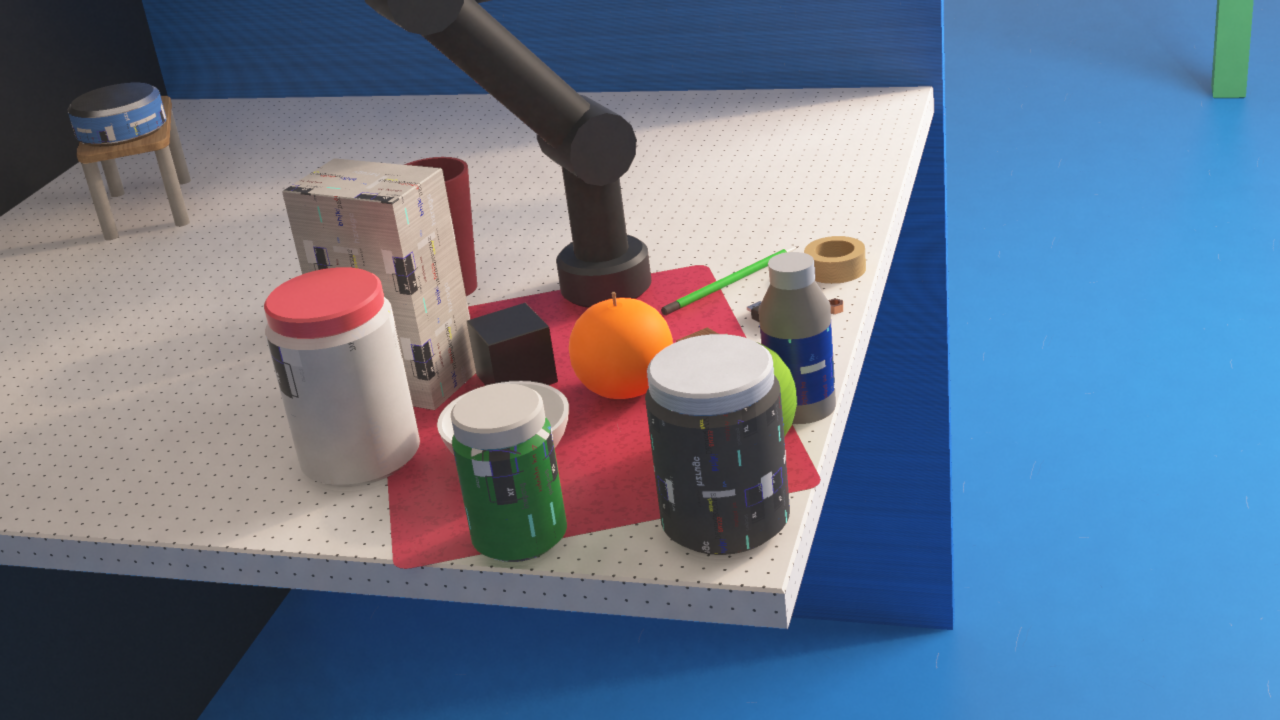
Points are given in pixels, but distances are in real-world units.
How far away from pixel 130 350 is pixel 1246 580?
1396 mm

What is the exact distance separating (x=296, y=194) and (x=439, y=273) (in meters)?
0.113

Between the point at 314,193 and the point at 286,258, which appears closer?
the point at 314,193

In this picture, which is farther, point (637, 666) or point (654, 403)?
point (637, 666)

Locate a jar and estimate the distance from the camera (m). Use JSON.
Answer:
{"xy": [341, 376], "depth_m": 1.002}

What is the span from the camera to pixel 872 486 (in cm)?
186.0

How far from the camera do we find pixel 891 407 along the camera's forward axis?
1.799 m

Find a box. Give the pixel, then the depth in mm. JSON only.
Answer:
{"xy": [398, 249], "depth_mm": 1065}

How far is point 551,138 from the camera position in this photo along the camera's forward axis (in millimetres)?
1178

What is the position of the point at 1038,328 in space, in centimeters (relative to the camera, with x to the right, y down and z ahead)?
(66.1, -5.2, 257.4)

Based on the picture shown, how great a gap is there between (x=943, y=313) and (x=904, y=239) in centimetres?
9.9

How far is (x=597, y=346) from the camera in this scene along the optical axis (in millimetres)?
1072

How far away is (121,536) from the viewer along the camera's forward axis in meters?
1.028

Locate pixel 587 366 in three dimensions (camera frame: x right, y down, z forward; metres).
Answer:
(-0.037, 0.005, 1.079)

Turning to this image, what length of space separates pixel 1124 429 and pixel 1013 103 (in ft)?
4.509

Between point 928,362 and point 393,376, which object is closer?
point 393,376

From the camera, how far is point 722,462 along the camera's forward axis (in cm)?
89.6

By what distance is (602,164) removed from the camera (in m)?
1.185

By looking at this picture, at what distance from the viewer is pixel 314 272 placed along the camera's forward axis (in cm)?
104.7
